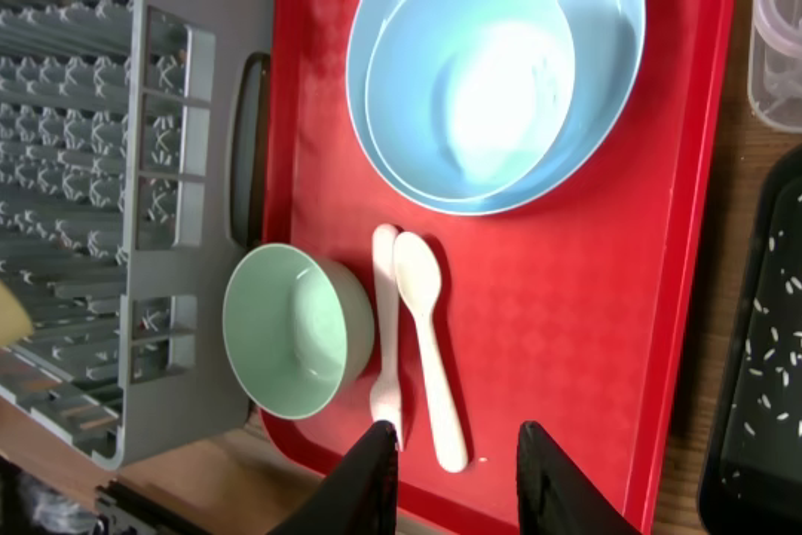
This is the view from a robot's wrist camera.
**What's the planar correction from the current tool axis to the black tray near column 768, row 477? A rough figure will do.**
To line the gripper up with the black tray near column 768, row 477 in its own frame, it should move 0.15 m to the right and 0.12 m down.

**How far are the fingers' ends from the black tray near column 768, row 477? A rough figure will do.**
Measured from the fingertips, the black tray is 0.22 m away.

